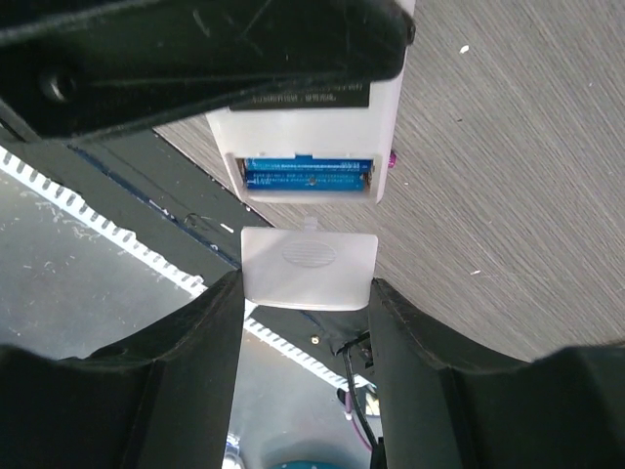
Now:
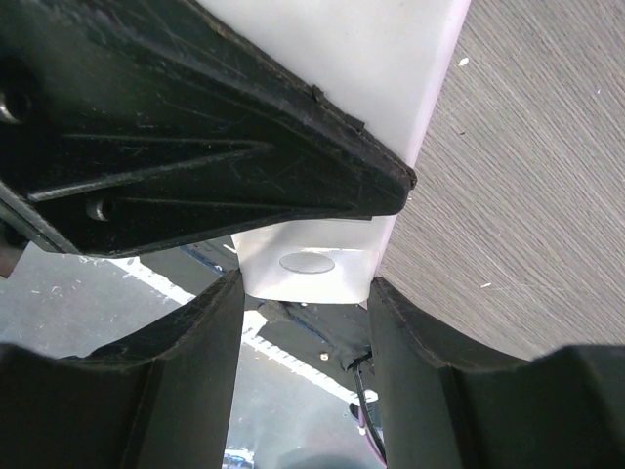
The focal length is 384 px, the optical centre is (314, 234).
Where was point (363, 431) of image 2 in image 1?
[350, 416]
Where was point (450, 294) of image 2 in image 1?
[441, 280]
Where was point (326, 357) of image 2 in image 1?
[317, 340]
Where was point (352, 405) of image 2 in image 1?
[339, 391]
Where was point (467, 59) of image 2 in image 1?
[467, 46]
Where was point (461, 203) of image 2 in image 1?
[455, 190]
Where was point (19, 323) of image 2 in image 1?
[8, 299]
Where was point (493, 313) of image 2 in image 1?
[481, 300]
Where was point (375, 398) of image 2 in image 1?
[363, 383]
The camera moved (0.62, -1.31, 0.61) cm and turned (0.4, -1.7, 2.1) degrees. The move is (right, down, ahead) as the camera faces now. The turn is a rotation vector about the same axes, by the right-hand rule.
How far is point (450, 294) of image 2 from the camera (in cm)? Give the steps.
In image 1: (441, 280)
Lens distortion: small
Without the rotation = (441, 280) rotated by (-0.4, 1.7, -2.1) degrees = (456, 278)
Parallax in y = 278 - 294 = -16 px
Pixels from centre = 278 - 234 = 44 px
Depth = (focal length × move down - pixels from centre × move ahead) / parallax = (384 × (-1.31) - 44 × 0.61) / (-16) = (-503.04 - 26.84) / (-16) = -529.88 / (-16) = 33.1 cm
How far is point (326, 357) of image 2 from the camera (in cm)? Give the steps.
In image 1: (317, 340)
Lens distortion: small
Without the rotation = (317, 340) rotated by (-0.4, 1.7, -2.1) degrees = (332, 343)
Parallax in y = 343 - 357 = -14 px
Pixels from centre = 343 - 234 = 109 px
Depth = (focal length × move down - pixels from centre × move ahead) / parallax = (384 × (-1.31) - 109 × 0.61) / (-14) = (-503.04 - 66.49) / (-14) = -569.53 / (-14) = 40.7 cm
